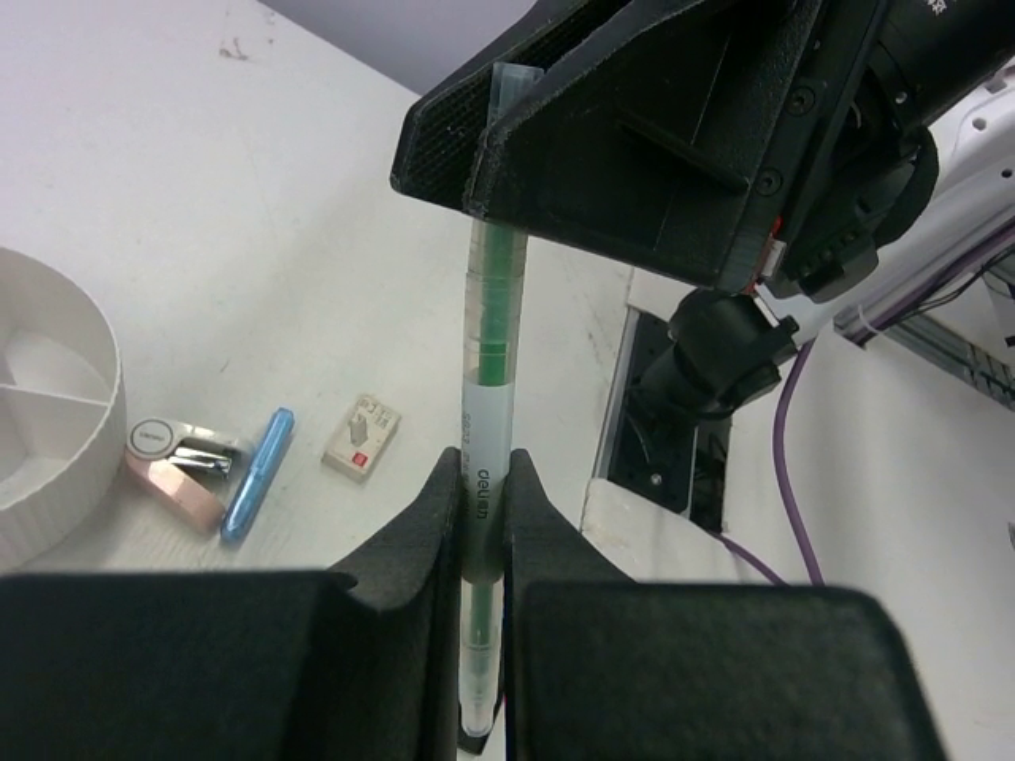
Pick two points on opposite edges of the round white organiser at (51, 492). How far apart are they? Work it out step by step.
Physical size ~ 12.7 cm
Opposite edges: (62, 276), (62, 538)
Apparent size = 538 - 276 = 262 px
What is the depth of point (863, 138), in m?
0.21
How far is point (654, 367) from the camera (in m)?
0.52
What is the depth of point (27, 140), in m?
0.43
